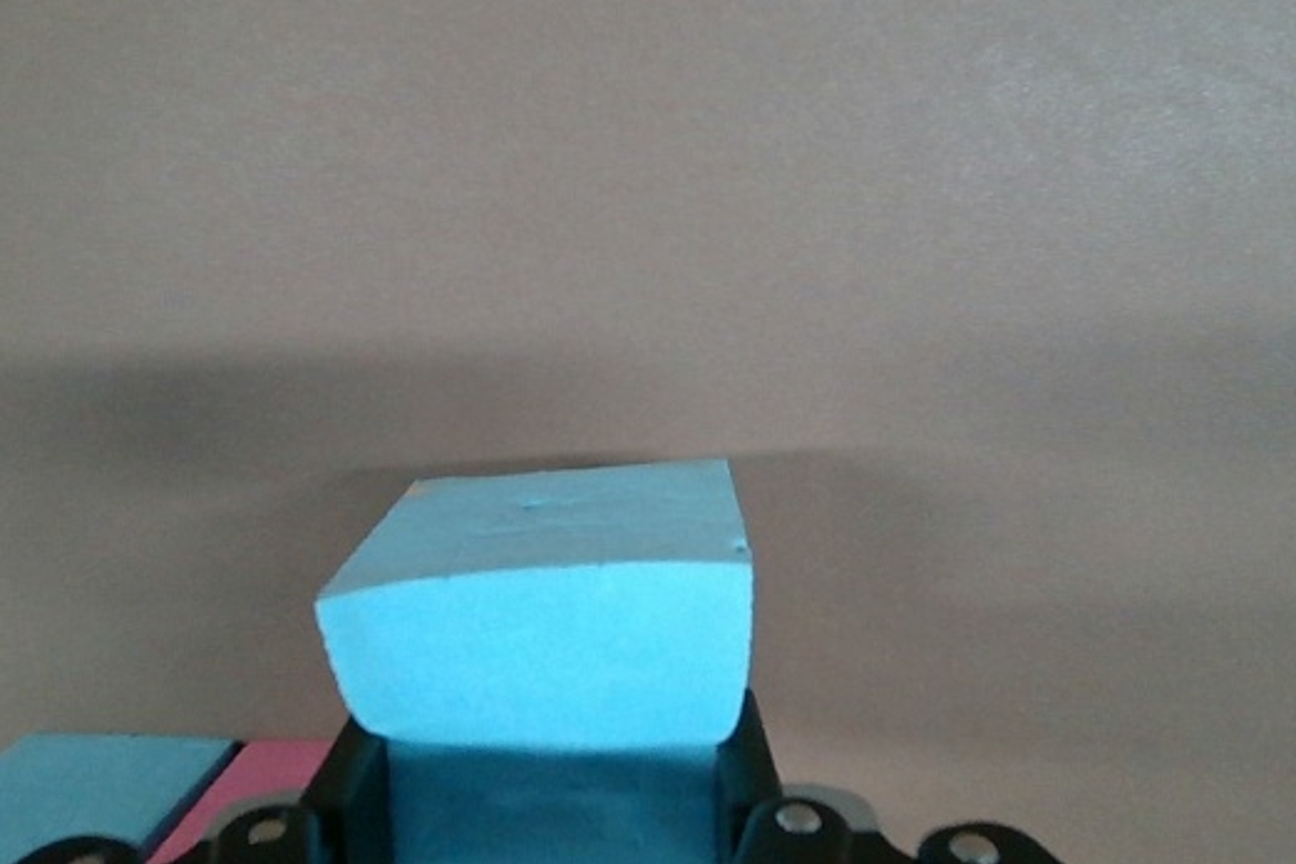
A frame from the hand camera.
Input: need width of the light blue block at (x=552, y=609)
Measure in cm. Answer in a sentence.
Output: The estimated width of the light blue block at (x=552, y=609) is 6.0cm.
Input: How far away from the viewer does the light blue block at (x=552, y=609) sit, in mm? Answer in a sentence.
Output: Relative to the camera, the light blue block at (x=552, y=609) sits at a depth of 131mm.
